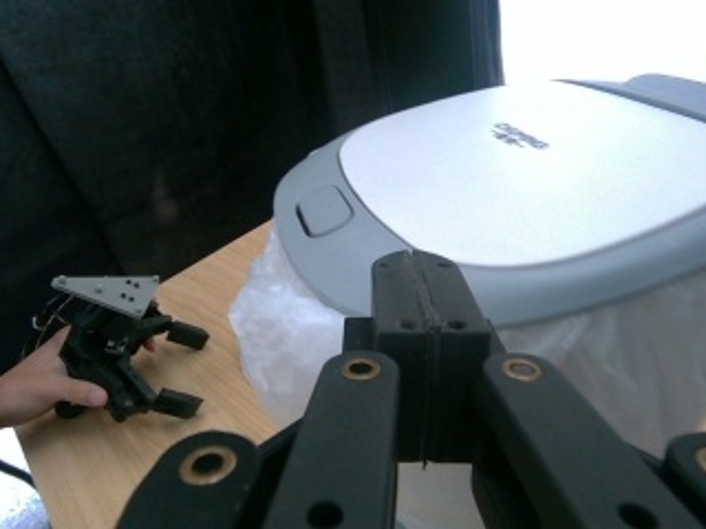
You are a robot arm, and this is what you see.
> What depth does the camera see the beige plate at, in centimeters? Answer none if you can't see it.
none
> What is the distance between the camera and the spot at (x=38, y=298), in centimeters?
122cm
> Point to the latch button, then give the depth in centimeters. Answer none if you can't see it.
(x=323, y=208), 21cm
